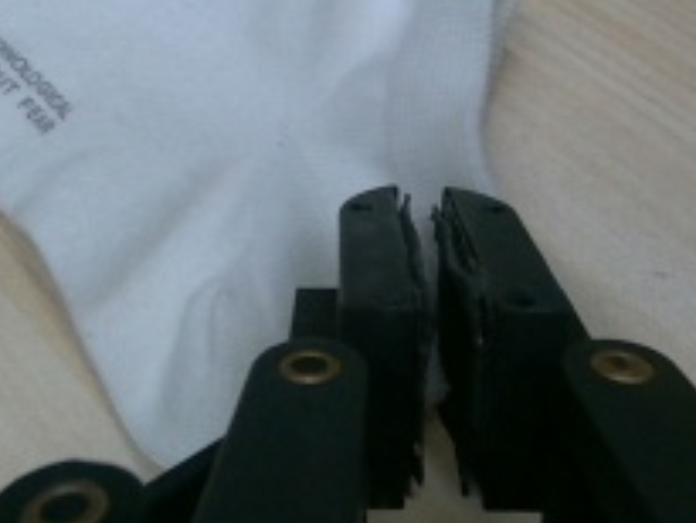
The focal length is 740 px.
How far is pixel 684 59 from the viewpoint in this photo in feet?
0.416

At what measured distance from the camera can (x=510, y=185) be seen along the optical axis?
4.76 inches

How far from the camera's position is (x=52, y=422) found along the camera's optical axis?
11.4 cm

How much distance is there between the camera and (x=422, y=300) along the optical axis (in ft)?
0.271

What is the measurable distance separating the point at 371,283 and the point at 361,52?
0.062 meters

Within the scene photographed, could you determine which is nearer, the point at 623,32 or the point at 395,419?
the point at 395,419

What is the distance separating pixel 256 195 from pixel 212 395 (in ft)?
0.088

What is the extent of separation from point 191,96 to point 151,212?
2.1 centimetres

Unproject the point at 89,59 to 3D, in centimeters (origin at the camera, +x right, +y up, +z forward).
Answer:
(-4.5, 3.5, 12.6)

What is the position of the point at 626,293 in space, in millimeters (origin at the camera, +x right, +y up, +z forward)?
(43, -5, 114)

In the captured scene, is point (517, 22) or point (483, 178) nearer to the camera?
point (483, 178)

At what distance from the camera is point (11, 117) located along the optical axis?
13.0cm

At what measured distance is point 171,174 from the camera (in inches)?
4.10

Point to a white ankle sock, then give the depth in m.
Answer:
[151, 83], 0.114 m

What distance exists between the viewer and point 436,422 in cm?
9.1

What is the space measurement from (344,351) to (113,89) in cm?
6.6

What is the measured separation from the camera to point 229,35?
0.128 m
